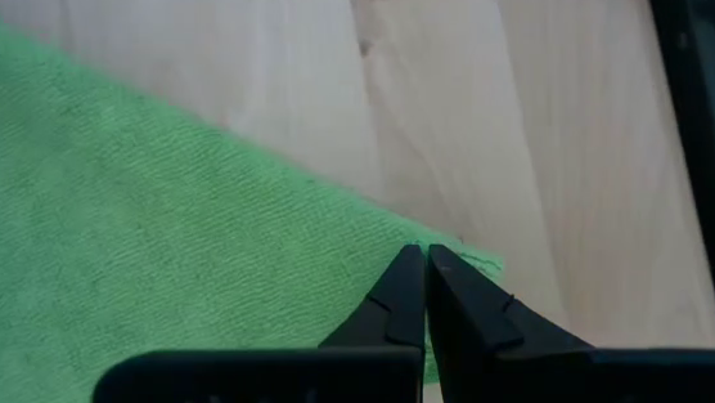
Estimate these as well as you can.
Q1. camera to point <635, 74> distance pls
[1] 18 centimeters
[2] 12 centimeters
[3] 40 centimeters
[4] 27 centimeters
A1. 2

Q2. What is the depth separation between point <606, 202> and point <134, 12>, the farther of the two?
[1] 4 centimeters
[2] 1 centimeter
[3] 2 centimeters
[4] 7 centimeters
A2. 3

Q3. Give me the depth of point <346, 313>.
[1] 12 centimeters
[2] 6 centimeters
A3. 1

Q4. Calculate the distance from point <688, 152> to point <346, 313>.
[1] 48 centimeters
[2] 11 centimeters
[3] 99 centimeters
[4] 23 centimeters
A4. 2

